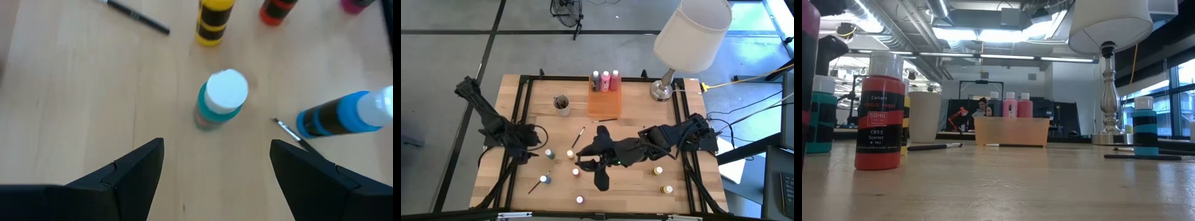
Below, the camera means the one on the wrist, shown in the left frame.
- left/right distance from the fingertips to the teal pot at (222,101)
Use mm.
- right 5 mm
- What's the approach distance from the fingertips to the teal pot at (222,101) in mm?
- 23 mm
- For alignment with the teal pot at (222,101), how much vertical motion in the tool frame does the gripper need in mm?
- up 19 mm
